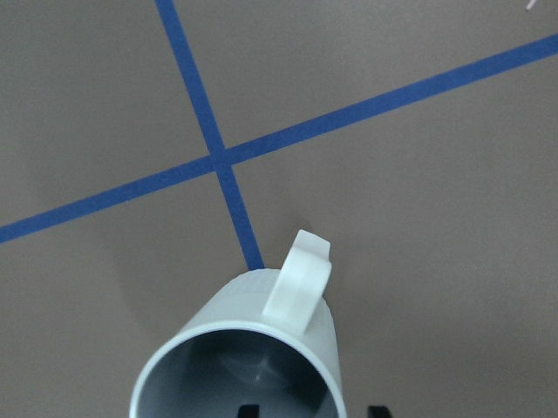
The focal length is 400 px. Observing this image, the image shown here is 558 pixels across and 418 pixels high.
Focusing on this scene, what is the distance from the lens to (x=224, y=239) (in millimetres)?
242

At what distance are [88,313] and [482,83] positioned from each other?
27.1 cm

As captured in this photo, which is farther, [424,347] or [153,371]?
[424,347]

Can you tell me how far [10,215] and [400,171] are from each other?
243 mm

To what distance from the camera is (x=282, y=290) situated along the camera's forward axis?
0.157m

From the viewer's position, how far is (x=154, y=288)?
9.84 inches

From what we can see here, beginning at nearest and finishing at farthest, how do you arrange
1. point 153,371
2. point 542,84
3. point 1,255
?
point 153,371 < point 542,84 < point 1,255

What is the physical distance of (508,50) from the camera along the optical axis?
215 mm

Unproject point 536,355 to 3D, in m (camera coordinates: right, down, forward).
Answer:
(0.145, 0.084, 0.227)

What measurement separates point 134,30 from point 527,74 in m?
0.221

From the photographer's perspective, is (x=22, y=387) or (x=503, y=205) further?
(x=22, y=387)

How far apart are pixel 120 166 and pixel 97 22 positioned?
0.086 meters

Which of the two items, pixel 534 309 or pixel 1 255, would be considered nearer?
pixel 534 309

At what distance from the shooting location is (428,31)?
218 mm

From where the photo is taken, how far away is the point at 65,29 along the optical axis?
0.241m

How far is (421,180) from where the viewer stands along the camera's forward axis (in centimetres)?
22.6

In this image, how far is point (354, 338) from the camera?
0.238 metres

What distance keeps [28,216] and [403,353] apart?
0.246 metres

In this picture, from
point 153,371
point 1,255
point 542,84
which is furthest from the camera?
point 1,255

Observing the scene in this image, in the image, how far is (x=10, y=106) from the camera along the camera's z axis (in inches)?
9.83

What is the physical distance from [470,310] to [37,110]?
284 millimetres

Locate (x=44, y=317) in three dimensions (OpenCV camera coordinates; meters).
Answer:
(-0.153, 0.071, 0.260)

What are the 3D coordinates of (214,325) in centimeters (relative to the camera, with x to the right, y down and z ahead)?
(-2.5, 4.5, 15.4)
